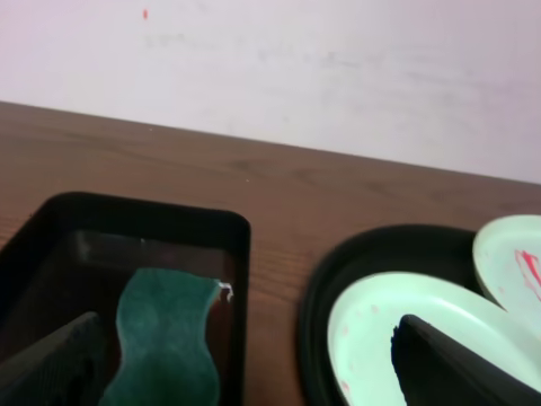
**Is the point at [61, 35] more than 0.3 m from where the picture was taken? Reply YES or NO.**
YES

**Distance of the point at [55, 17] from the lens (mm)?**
509 mm

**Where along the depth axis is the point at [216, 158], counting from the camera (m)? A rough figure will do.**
0.53 m

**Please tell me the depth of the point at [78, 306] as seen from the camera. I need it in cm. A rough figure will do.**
28 cm

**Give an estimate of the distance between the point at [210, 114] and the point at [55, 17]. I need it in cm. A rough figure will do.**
26 cm

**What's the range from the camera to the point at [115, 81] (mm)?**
557 mm

